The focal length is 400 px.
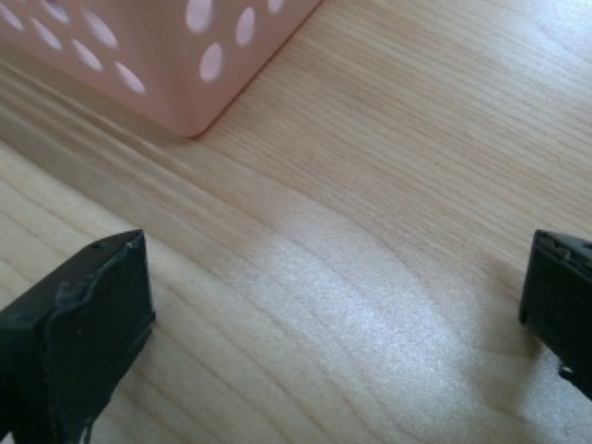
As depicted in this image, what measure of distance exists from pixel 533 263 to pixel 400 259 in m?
0.032

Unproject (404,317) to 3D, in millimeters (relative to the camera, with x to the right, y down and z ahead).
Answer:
(27, 24, 99)

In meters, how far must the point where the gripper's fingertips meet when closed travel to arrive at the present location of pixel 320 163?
0.024

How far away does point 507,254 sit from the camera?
10.5cm

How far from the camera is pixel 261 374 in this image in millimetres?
95

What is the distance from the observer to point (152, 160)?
0.119 metres

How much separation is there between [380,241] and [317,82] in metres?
0.057

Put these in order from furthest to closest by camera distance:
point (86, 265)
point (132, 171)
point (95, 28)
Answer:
1. point (132, 171)
2. point (95, 28)
3. point (86, 265)

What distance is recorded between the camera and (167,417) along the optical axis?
0.301ft

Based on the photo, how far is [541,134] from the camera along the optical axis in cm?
11.9

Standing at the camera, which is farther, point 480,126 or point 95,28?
point 480,126

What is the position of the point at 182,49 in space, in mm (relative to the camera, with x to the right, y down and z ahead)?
(-26, -39, 90)

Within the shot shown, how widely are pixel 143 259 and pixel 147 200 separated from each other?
1.42 inches

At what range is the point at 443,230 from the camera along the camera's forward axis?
10.8 cm

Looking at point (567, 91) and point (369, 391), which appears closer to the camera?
point (369, 391)

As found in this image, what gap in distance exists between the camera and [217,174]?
0.116m

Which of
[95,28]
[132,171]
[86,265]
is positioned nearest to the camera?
[86,265]

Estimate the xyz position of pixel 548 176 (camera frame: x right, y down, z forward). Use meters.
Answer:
(0.072, -0.013, 0.113)

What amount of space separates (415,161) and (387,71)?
0.035 m

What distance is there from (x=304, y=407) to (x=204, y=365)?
0.025 metres

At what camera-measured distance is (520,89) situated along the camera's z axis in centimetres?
12.5

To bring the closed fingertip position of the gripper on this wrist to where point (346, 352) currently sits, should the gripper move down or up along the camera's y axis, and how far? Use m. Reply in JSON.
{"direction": "down", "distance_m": 0.025}

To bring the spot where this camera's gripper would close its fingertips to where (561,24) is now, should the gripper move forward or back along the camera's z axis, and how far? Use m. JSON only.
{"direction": "forward", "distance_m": 0.023}

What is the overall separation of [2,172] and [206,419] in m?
0.093

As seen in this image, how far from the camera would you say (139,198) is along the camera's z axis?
11.4cm

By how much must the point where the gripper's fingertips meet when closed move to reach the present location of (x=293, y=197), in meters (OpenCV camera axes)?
(-0.010, -0.013, 0.000)
